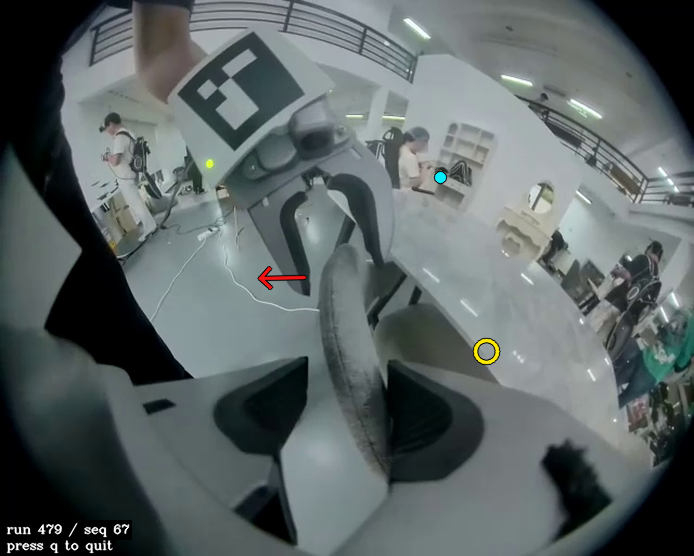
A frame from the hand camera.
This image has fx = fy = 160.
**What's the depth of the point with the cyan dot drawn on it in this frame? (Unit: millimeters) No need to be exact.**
roughly 2816 mm

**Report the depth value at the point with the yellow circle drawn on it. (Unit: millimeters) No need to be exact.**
roughly 181 mm

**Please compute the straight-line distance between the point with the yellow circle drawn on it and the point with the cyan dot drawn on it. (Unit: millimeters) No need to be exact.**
roughly 3842 mm

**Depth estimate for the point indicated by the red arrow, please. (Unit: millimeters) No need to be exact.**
roughly 1159 mm

